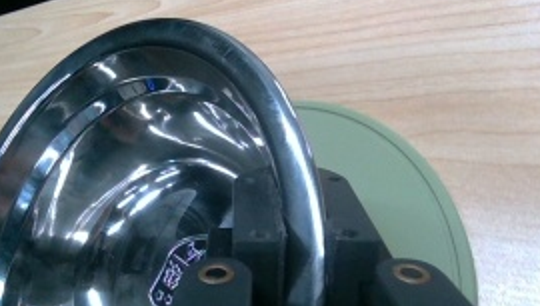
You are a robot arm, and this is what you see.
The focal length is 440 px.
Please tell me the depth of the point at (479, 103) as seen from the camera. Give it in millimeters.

That's 156 millimeters.

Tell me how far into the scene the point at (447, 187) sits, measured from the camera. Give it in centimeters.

The depth is 14.6 centimeters.

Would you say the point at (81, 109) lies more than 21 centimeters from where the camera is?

nope

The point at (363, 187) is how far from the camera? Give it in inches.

6.1 inches from the camera.

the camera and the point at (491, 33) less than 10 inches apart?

yep

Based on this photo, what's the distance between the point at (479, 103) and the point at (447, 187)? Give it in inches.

Just about 1.3 inches.

